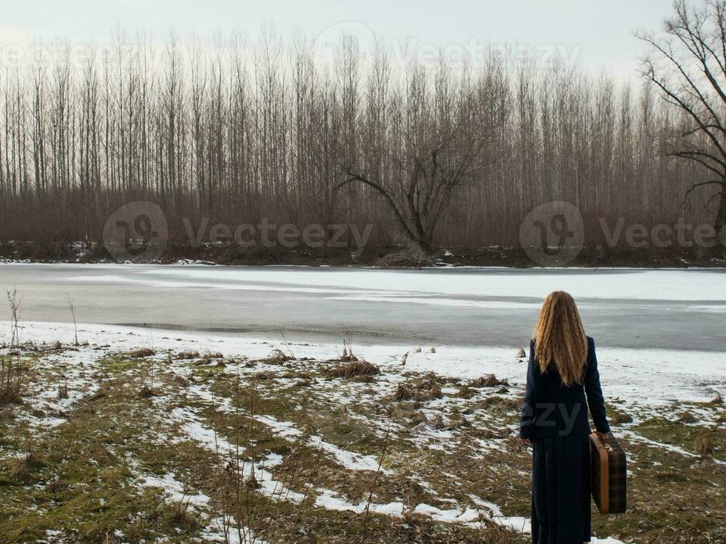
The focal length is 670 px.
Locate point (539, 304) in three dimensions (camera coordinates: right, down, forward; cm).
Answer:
(469, 87, 1763)

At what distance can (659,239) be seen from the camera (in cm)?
4105

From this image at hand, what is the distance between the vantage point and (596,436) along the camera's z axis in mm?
4463

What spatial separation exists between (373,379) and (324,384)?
0.65 m

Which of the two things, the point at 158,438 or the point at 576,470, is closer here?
the point at 576,470

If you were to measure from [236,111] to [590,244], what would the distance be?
27.1 meters

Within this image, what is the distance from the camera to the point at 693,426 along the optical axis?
6.93m

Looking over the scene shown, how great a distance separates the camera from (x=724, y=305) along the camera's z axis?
706 inches

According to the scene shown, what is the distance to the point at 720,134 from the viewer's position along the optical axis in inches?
2241

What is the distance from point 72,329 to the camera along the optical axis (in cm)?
1244

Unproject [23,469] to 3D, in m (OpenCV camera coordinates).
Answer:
(-2.60, 1.52, 5.35)

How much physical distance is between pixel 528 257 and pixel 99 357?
1298 inches

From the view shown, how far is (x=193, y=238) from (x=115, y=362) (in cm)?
3667

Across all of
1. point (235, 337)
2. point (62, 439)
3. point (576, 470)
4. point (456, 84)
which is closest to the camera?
point (576, 470)

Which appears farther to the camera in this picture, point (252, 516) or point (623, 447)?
point (623, 447)

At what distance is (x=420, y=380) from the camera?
854 cm

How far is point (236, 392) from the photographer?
775 cm

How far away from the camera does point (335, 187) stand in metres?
39.1

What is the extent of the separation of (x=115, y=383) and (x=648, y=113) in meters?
55.6

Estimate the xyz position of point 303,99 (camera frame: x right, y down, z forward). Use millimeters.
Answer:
(-4265, -12486, 48607)

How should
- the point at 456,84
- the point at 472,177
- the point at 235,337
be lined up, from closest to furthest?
1. the point at 235,337
2. the point at 472,177
3. the point at 456,84

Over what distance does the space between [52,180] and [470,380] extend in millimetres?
52399
